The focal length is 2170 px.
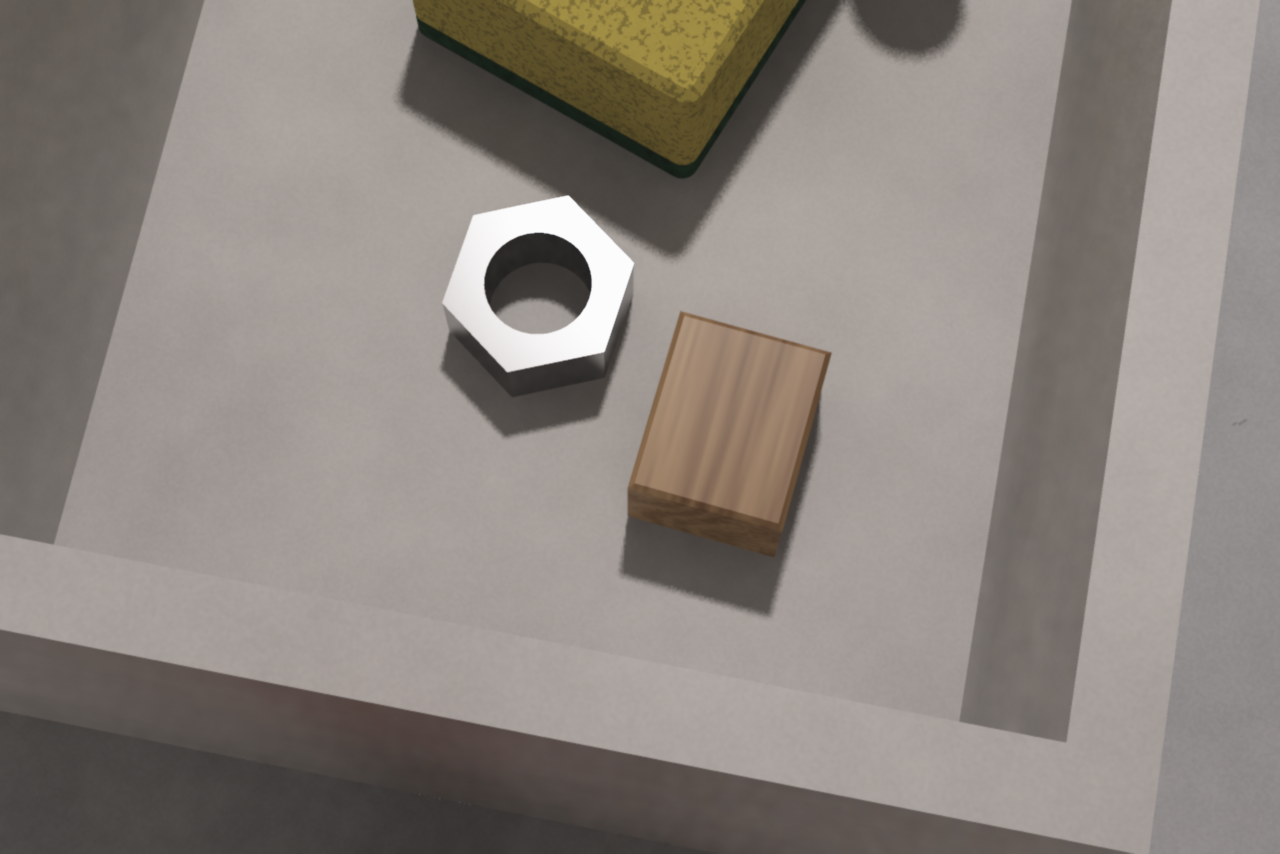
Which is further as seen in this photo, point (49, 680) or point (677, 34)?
point (677, 34)

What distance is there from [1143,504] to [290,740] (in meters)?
0.146

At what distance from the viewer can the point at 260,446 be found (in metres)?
0.419

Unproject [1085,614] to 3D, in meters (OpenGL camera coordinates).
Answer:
(0.060, -0.025, -0.292)

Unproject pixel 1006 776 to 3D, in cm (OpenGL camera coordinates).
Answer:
(4.8, -4.6, -28.6)

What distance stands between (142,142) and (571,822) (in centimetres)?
15.5

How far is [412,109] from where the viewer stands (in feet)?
1.437

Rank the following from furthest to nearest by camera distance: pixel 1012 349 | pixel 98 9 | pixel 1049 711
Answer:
pixel 1012 349, pixel 98 9, pixel 1049 711

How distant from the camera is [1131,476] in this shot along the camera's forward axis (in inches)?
11.69

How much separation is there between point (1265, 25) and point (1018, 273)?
0.255 ft

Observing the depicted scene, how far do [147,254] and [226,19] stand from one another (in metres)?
0.053

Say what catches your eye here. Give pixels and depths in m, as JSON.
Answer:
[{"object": "nut", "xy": [517, 248], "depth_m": 0.419}]

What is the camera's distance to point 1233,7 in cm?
31.6

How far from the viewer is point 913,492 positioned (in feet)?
1.368

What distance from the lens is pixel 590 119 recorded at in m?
0.432

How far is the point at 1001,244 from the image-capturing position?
16.96 inches

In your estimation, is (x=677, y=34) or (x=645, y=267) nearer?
(x=677, y=34)

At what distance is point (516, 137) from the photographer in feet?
1.432
